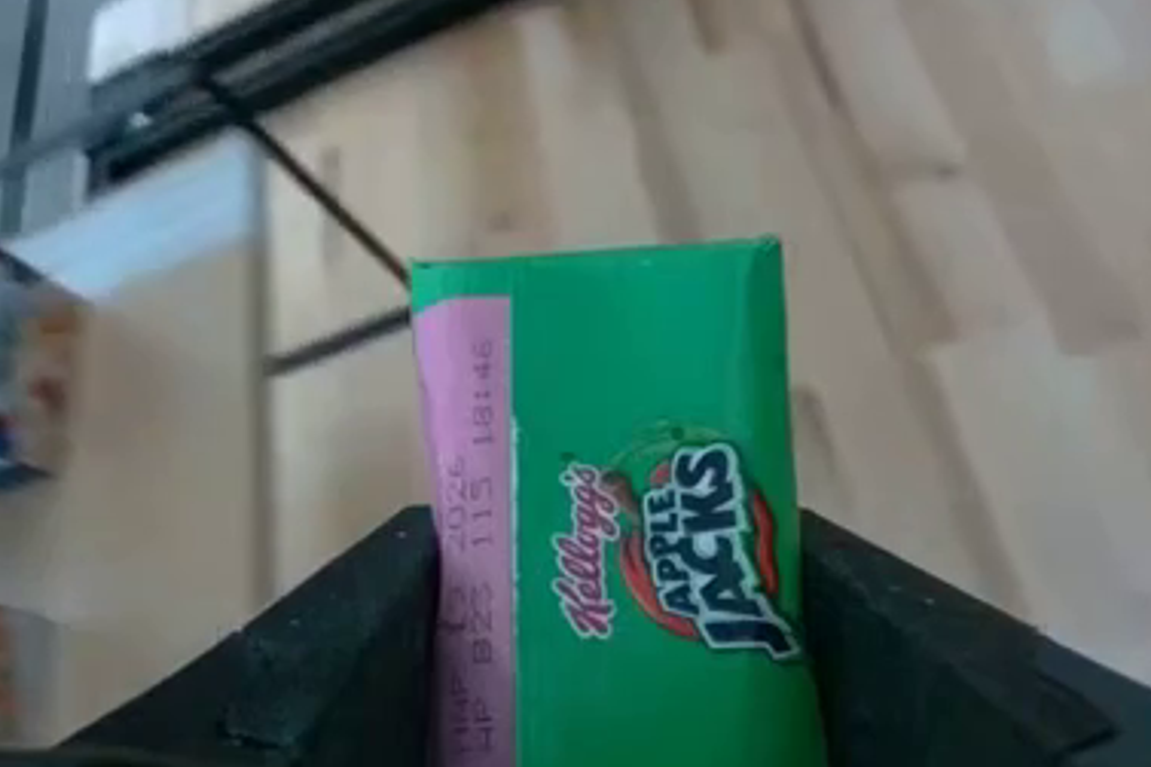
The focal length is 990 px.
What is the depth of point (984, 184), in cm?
39.6
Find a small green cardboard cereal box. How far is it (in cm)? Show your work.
Location: (602, 355)
Opposite edges: (442, 600), (799, 576)
Apparent size = √((799 - 442)² + (600 - 576)²) = 358 px
True size ≈ 3.3 cm
Depth = focal length · true size / apparent size = 990 · 3.3 / 358 = 9.1 cm
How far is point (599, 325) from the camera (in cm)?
10.0
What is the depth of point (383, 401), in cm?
47.3
